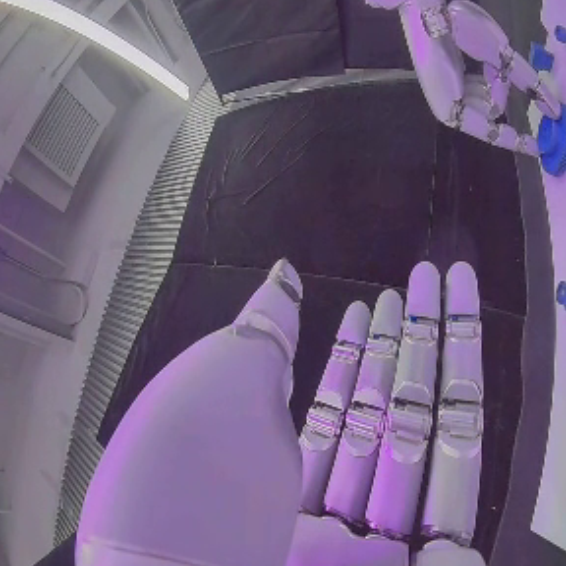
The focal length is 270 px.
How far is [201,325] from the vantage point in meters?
0.958

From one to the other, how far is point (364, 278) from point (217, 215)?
0.676 meters

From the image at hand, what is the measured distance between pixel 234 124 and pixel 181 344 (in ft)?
3.150

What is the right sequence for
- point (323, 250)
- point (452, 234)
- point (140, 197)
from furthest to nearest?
point (140, 197) → point (323, 250) → point (452, 234)

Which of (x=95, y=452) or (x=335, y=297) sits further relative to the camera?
(x=95, y=452)

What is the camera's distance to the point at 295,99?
4.044 ft

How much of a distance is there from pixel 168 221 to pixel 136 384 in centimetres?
68.4

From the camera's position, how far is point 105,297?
1.357 m

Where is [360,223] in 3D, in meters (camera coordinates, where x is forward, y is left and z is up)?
(0.850, -0.249, 0.160)

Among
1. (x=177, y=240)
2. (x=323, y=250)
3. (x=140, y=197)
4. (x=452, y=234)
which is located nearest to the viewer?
(x=452, y=234)

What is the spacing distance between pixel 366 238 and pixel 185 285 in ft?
2.353

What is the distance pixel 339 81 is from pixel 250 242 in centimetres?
78.3

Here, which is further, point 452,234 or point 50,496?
point 50,496

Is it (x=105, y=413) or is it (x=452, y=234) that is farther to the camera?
(x=105, y=413)

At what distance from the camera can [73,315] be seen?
143.8 cm

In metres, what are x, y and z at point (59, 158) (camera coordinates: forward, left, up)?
(1.554, 1.631, 0.859)

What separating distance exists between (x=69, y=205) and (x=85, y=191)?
15.3 centimetres

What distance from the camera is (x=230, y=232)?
1068 mm

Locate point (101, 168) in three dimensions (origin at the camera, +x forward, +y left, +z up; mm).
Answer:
(1849, 1443, 828)

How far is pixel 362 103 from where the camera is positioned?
1.058 meters

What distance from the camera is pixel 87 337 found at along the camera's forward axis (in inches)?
51.76

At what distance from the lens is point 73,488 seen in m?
0.967

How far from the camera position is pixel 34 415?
48.76 inches
